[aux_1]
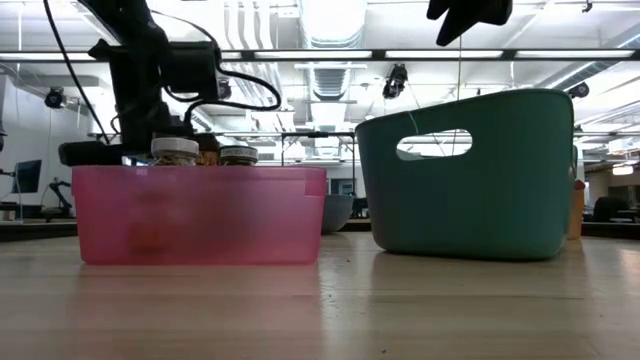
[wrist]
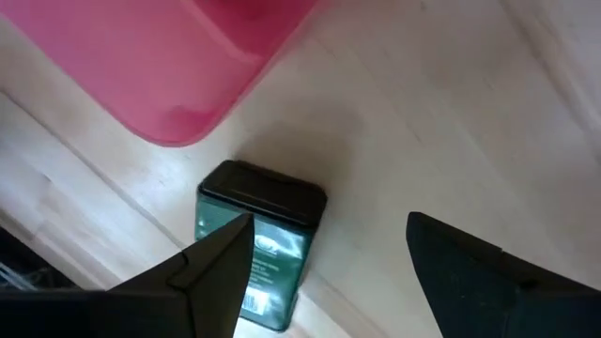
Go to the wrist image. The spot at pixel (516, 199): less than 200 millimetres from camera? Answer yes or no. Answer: yes
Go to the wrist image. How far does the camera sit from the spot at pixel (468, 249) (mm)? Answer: Roughly 75 millimetres.
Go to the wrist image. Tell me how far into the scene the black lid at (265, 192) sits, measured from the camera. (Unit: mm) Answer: Depth: 141 millimetres.
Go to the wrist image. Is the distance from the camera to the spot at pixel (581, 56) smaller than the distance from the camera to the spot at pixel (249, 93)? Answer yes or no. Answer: yes
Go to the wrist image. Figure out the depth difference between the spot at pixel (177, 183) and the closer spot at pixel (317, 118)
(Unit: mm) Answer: The spot at pixel (177, 183) is 40 millimetres farther back.
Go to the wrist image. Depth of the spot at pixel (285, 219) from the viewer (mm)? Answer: I'd say 132 millimetres.
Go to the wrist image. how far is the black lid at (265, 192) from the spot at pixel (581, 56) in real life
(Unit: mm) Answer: ~128 millimetres
